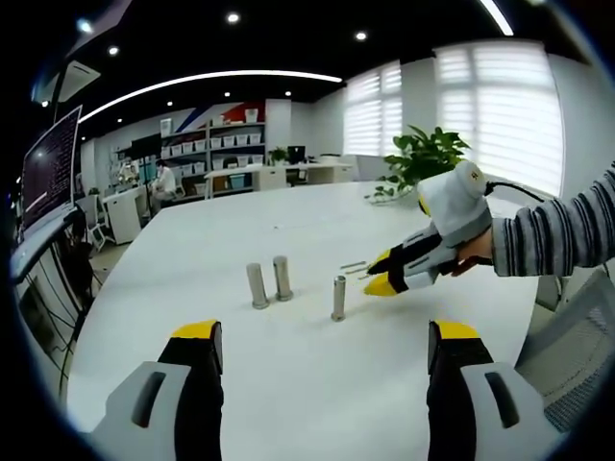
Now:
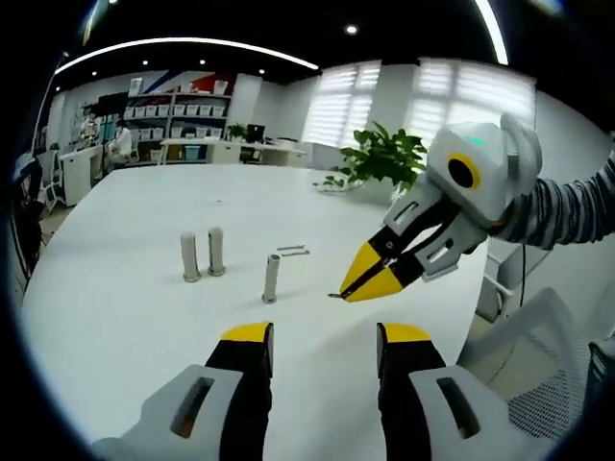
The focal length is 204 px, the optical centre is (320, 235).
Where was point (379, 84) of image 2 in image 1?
[403, 85]
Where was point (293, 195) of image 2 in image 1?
[347, 211]
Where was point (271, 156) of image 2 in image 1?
[317, 174]
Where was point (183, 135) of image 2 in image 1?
[225, 166]
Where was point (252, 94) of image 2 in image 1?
[284, 117]
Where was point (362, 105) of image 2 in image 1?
[393, 108]
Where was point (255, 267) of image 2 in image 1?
[321, 288]
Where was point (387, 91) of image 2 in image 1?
[413, 90]
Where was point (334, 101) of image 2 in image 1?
[366, 109]
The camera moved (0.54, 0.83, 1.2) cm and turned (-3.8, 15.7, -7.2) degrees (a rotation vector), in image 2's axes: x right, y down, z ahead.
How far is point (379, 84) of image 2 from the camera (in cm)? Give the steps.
In image 1: (403, 85)
Lens distortion: too large to triangulate
Estimated depth ≈ 247.6 cm
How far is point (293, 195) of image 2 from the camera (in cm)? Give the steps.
In image 1: (347, 211)
Lens distortion: small
Corrected for the turn = (347, 211) rotated by (3.8, -15.7, 7.2) degrees = (295, 197)
Shift in x = 295 - 293 = 2 px, too small to triangulate
Estimated depth ≈ 68.1 cm
